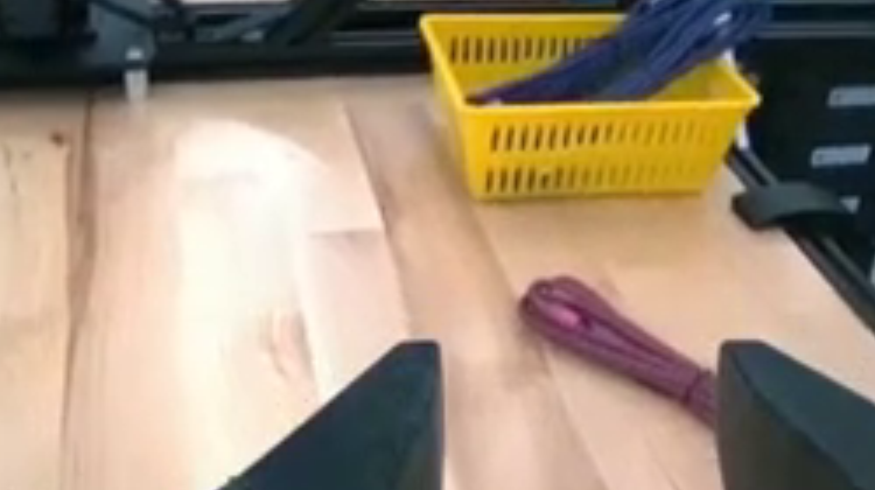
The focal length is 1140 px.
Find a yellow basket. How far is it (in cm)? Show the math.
Location: (642, 145)
Edges: (442, 106), (754, 106)
Apparent size = 754 - 442 = 312 px
Real size ≈ 15.3 cm
Distance from the camera = focal length · real size / apparent size = 1140 · 15.3 / 312 = 55.9 cm
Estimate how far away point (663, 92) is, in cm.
59.3
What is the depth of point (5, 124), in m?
0.595
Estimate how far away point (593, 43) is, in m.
0.597
